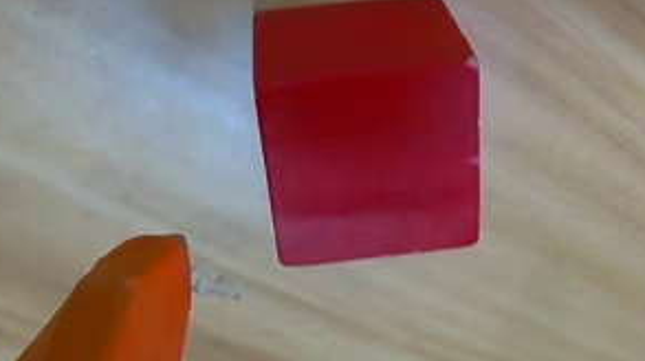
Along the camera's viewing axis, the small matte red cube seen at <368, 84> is 0.152 m out.
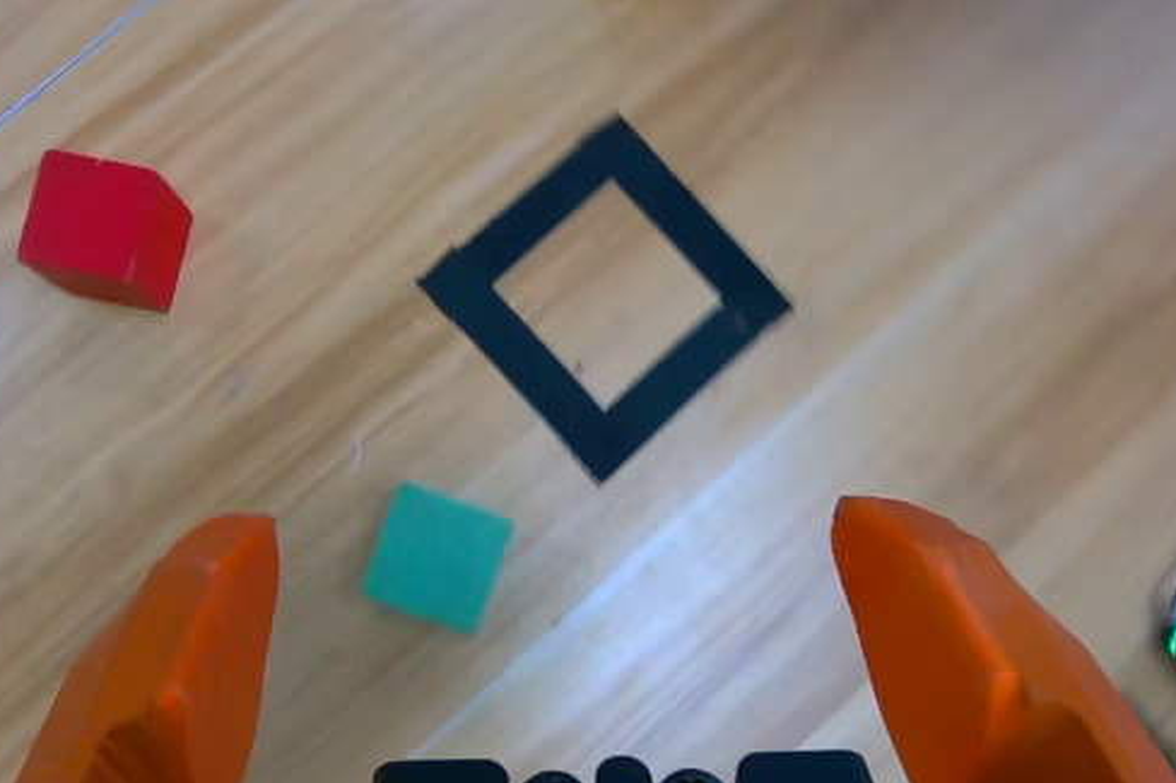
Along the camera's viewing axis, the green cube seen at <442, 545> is 0.307 m out.
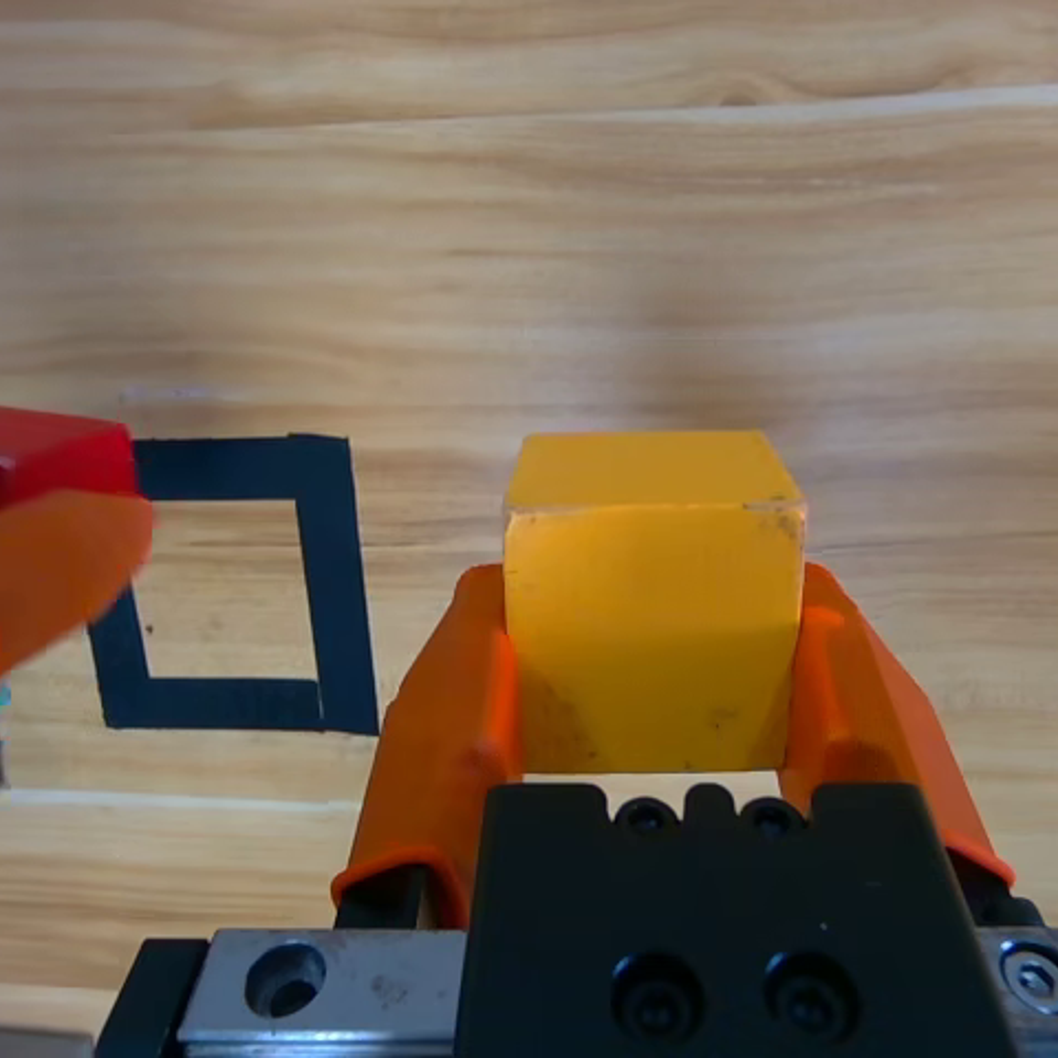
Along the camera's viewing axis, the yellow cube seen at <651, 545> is 0.118 m out.
